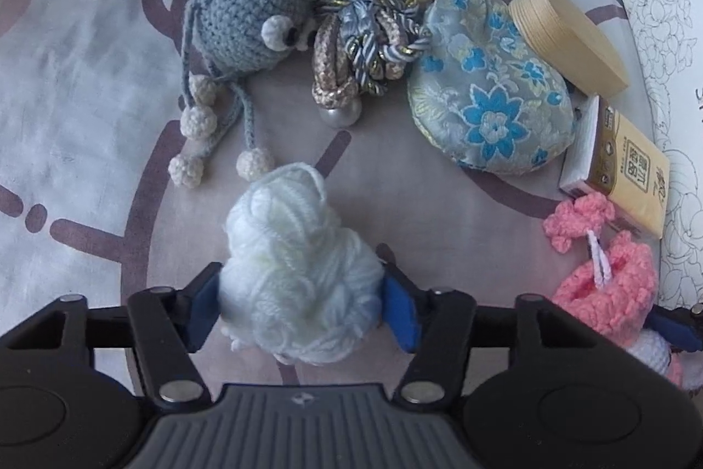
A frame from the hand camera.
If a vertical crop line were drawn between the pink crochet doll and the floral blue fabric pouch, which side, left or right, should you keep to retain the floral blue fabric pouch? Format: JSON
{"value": "left"}
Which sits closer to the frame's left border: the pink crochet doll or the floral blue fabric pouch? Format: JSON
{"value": "the floral blue fabric pouch"}
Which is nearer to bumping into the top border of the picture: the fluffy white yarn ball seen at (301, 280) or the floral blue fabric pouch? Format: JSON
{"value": "the floral blue fabric pouch"}
